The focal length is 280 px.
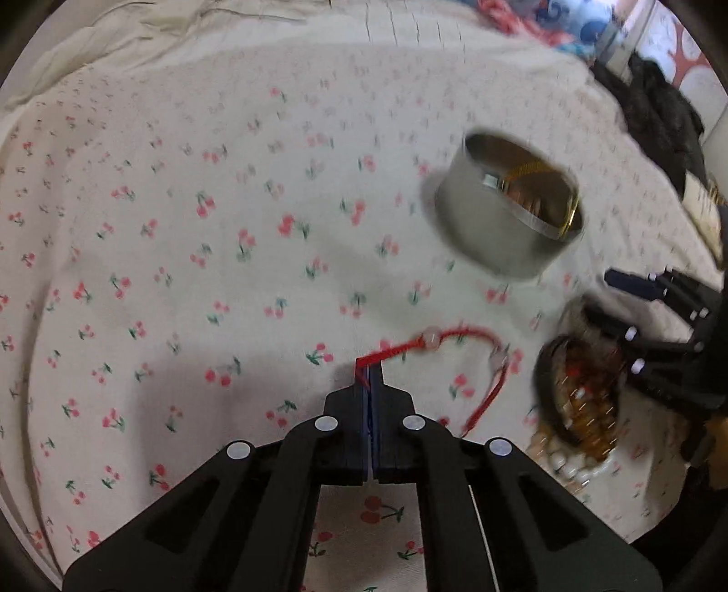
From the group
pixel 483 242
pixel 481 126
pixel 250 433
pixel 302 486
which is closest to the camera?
pixel 302 486

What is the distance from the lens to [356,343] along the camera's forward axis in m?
0.133

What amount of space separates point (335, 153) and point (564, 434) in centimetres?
22.8

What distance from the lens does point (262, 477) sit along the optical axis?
6.2cm

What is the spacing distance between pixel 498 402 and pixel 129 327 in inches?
8.08

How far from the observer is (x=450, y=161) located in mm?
202

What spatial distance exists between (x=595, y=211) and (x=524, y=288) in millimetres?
167

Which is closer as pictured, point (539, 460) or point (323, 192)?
point (539, 460)

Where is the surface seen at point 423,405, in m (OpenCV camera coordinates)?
(0.028, 0.049, 0.118)

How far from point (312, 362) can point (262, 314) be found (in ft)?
0.116

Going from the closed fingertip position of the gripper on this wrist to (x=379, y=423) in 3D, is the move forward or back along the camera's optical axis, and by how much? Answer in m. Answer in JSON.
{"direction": "back", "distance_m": 0.050}

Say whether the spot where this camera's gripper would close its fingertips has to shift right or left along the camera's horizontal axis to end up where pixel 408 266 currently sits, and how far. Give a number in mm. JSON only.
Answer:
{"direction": "right", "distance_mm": 26}

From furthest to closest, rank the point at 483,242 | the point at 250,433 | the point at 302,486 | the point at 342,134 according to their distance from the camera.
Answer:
the point at 342,134
the point at 483,242
the point at 250,433
the point at 302,486

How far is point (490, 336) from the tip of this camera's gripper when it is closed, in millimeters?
74

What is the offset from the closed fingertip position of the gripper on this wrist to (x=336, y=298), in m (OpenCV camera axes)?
(-0.013, -0.034, 0.011)

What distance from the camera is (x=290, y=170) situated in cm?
16.6

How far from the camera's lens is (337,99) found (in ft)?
0.713

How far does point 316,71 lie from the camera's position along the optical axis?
242 millimetres

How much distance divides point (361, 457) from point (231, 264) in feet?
0.392

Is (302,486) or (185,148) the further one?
(185,148)

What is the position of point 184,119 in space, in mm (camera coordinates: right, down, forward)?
(-155, -155, 171)

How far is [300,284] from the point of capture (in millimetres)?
142

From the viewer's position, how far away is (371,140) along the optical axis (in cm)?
19.1

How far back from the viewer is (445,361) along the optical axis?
0.437 ft

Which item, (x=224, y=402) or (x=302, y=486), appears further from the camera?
(x=224, y=402)

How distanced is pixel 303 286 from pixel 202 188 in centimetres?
10.0

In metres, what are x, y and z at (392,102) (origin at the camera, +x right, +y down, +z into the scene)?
(0.030, -0.196, 0.232)
